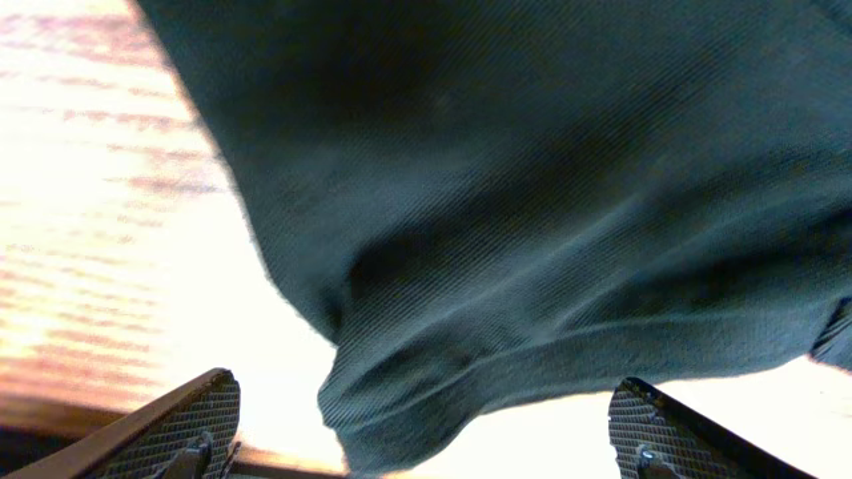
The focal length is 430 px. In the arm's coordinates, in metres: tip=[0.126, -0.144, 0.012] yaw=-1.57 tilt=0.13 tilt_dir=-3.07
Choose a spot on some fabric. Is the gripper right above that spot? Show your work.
Fabric: at (542, 173)
Going straight down, the gripper lands at: (423, 355)
Gap right in the picture ≈ 0.024 m
Gap up in the picture ≈ 0.043 m
Picture right, in the arm's axes = (cos(yaw), sin(yaw)) = (cos(-1.57), sin(-1.57)) = (0.001, -1.000)
Picture up, in the arm's axes = (-sin(yaw), cos(yaw)) = (1.000, 0.001)
Move = gap right × picture right + gap up × picture up = 0.024 × (0.001, -1.000) + 0.043 × (1.000, 0.001) = (0.043, -0.024) m
Goal = tip + move = (0.126, -0.144) + (0.043, -0.024) = (0.169, -0.168) m
Distance to move = √(0.043² + (-0.024)²) = 0.049 m
Lined up (within 0.02 m)? 0.049 ≥ 0.02, so no
